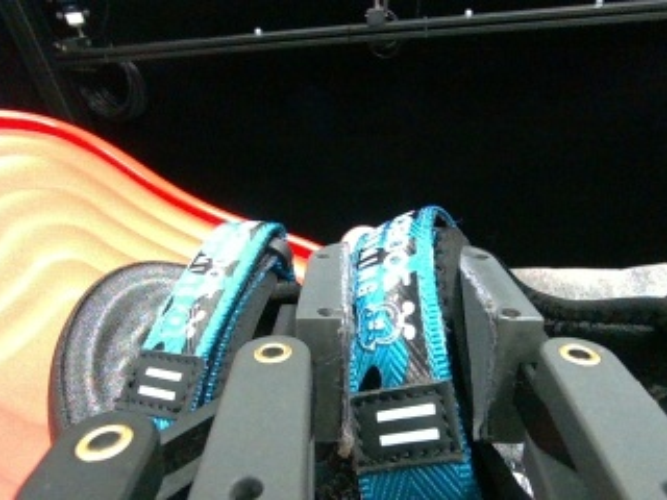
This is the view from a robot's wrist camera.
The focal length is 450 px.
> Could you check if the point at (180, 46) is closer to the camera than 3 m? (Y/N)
Y.
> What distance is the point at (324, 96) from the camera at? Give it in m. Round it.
Roughly 1.34 m from the viewpoint.
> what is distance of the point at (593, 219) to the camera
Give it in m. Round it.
Looks like 1.40 m.
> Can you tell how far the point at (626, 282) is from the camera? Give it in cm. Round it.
151 cm from the camera.
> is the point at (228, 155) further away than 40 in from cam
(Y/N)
Y.
